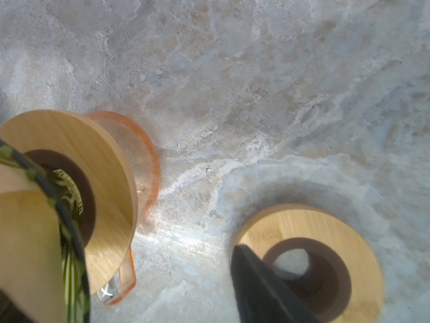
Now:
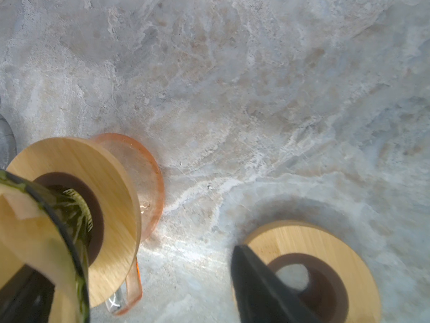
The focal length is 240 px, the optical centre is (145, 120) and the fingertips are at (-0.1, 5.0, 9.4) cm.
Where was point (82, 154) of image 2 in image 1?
[71, 129]
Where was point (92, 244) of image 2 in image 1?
[83, 229]
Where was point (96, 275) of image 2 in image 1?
[88, 263]
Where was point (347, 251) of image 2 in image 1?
[352, 234]
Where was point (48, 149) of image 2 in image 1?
[32, 123]
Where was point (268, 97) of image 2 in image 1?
[273, 74]
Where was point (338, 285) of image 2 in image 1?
[341, 269]
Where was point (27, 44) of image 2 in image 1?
[10, 12]
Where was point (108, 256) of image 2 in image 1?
[100, 243]
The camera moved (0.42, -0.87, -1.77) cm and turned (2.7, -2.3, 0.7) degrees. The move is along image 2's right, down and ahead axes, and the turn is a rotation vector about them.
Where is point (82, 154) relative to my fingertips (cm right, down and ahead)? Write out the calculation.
Match in image 1: (71, 129)
Lens distortion: small, but non-square pixels can throw off triangulation
Depth: about 14.7 cm
Right of the camera: about -3.8 cm
Down from the camera: about 1.9 cm
Offset = (right, down, depth) - fingertips = (-3.8, 1.9, 14.7) - (-0.1, 5.0, 9.4) = (-3.7, -3.1, 5.3) cm
Between the fingers? no
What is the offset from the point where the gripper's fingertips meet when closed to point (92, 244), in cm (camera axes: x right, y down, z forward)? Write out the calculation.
Match in image 1: (83, 229)
Lens distortion: small
With the camera's turn undone = (83, 229) rotated by (-2.7, 2.3, -0.7) degrees = (93, 243)
Parallax in x = 93 - 92 = 1 px, too small to triangulate
Depth: about 14.3 cm
Right of the camera: about -3.1 cm
Down from the camera: about 6.9 cm
Offset = (right, down, depth) - fingertips = (-3.1, 6.9, 14.3) - (-0.1, 5.0, 9.4) = (-3.0, 1.9, 4.9) cm
Between the fingers? no
